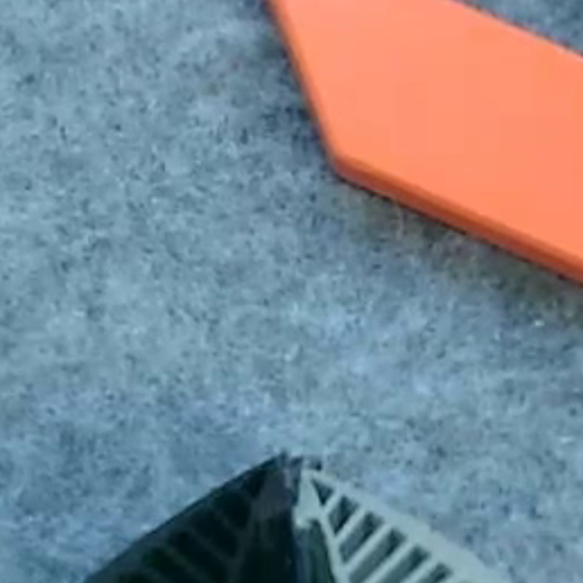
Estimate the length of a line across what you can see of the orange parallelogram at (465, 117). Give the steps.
Actual span ≈ 2.7 cm
Edges: (423, 214), (507, 23)
Apparent span = √((507 − 423)² + (214 − 23)²) = 209 px
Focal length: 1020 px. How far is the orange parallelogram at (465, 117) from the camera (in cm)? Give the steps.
Distance from the camera = focal length × actual span ÷ apparent span = 1020 × 2.7 ÷ 209 = 13.2 cm
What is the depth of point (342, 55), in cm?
12.8
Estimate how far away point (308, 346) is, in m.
0.13
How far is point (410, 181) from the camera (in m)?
0.12
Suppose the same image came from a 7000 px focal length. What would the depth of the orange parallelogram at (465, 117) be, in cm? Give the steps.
Distance from the camera = focal length × actual span ÷ apparent span = 7000 × 2.7 ÷ 209 = 90.4 cm
